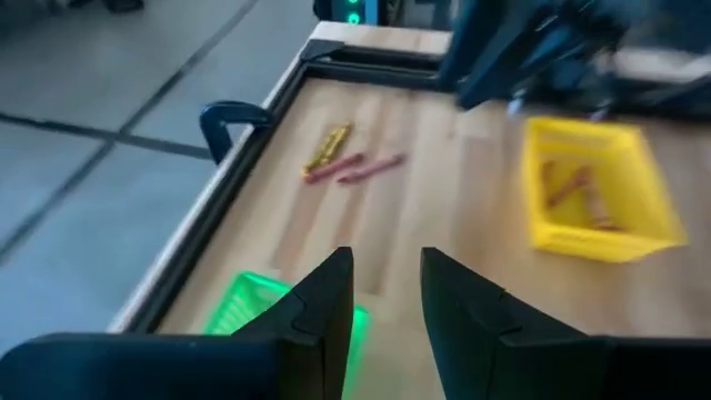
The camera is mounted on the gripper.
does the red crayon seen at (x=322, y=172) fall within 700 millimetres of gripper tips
Yes
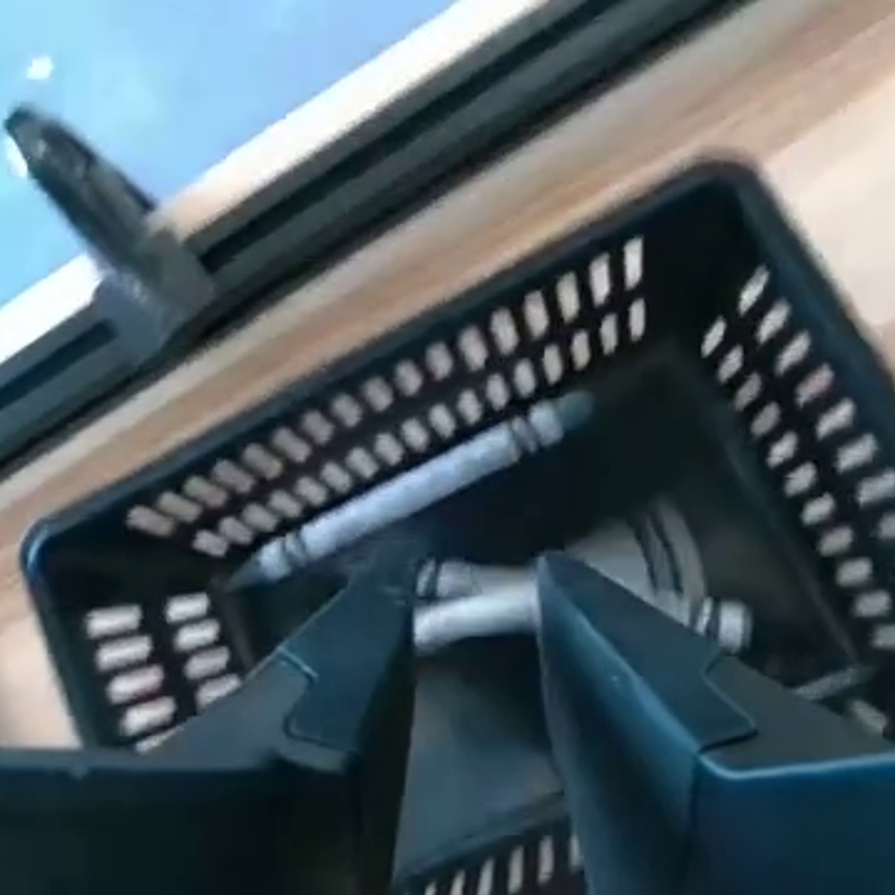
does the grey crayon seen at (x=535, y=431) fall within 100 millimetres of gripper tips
Yes
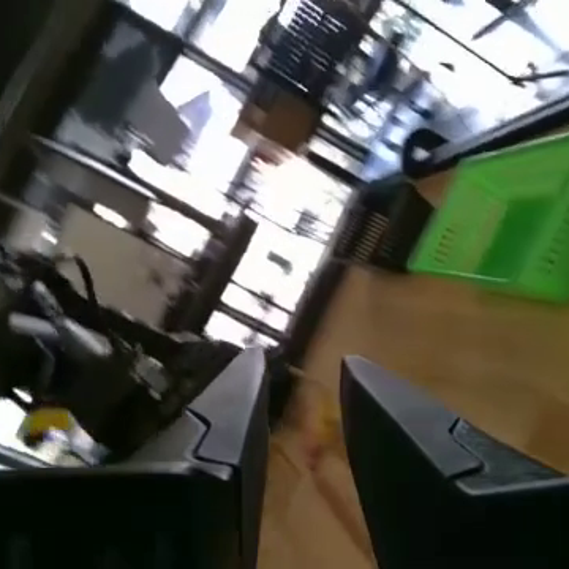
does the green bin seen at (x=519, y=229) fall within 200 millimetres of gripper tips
No
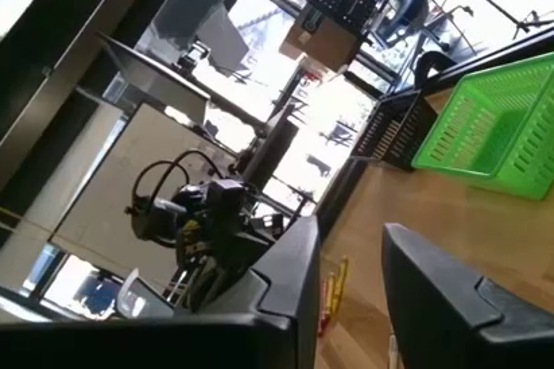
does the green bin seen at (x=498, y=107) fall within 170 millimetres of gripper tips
No
